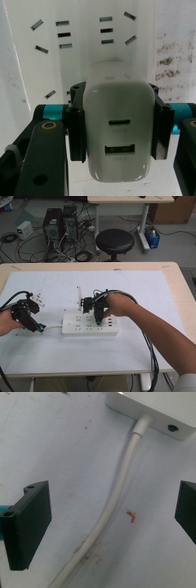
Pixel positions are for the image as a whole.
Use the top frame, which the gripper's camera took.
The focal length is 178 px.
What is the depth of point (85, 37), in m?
0.105
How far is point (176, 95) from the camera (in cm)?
15.6
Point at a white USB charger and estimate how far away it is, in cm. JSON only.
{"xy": [117, 131], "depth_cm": 8.3}
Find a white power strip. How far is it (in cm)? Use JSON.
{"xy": [86, 37], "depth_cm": 10.5}
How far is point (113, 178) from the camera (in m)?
0.090
